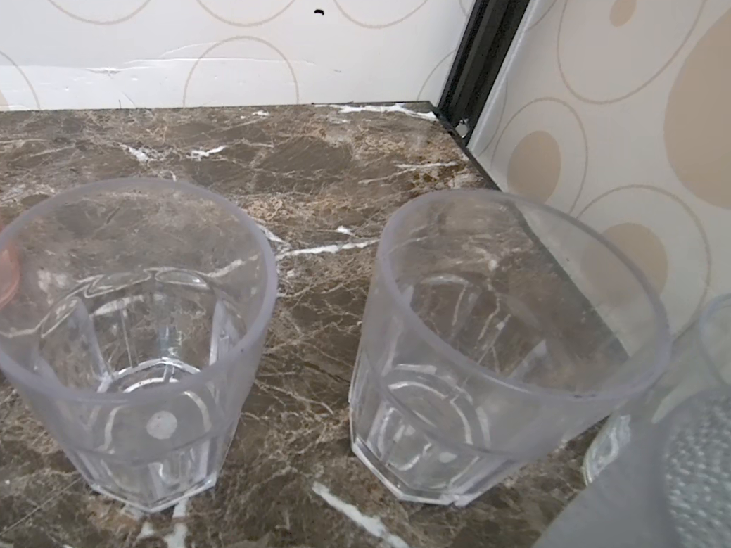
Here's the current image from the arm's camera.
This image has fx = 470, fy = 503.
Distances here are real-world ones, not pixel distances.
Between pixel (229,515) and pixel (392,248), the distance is 11.1 cm.
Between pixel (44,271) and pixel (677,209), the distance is 35.6 cm.
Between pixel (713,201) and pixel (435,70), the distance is 24.5 cm.
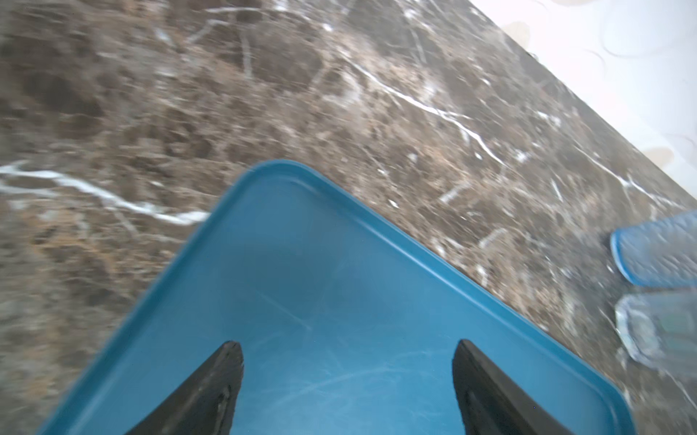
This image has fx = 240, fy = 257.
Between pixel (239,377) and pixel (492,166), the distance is 27.8 cm.
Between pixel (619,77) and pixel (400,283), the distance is 47.8 cm.
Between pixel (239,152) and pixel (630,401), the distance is 41.5 cm.
